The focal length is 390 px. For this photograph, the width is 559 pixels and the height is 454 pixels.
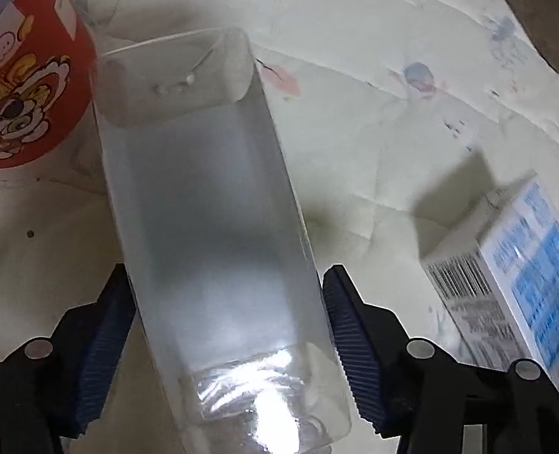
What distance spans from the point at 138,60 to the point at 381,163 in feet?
0.390

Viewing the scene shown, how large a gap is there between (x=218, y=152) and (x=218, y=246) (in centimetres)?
2.5

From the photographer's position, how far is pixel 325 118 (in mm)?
172

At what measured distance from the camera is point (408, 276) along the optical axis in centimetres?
17.1

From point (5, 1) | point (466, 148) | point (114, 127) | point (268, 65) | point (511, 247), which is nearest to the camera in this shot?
point (5, 1)

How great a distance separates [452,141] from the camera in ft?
0.635

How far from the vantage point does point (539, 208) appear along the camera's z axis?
0.151 m

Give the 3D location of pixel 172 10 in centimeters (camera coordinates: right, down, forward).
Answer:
(-4.9, -10.2, 15.9)

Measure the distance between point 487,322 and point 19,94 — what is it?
0.650 ft

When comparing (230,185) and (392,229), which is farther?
(392,229)

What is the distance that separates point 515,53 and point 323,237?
0.222 metres

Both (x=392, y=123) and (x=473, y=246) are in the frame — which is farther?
(x=392, y=123)

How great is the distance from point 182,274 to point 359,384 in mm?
53

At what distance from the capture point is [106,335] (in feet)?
0.284

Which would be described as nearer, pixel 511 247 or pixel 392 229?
pixel 511 247

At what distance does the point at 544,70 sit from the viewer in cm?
24.5

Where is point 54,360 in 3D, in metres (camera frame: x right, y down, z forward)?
(-0.047, 0.031, 0.072)

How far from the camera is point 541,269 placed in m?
0.145

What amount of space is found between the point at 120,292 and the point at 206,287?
0.025 m

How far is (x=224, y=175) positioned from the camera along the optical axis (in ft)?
0.332

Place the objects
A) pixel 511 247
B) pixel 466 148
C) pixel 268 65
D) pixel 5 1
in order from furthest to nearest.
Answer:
1. pixel 466 148
2. pixel 268 65
3. pixel 511 247
4. pixel 5 1

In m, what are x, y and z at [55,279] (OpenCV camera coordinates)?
(-0.082, 0.022, 0.128)

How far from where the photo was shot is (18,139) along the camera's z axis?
0.107m
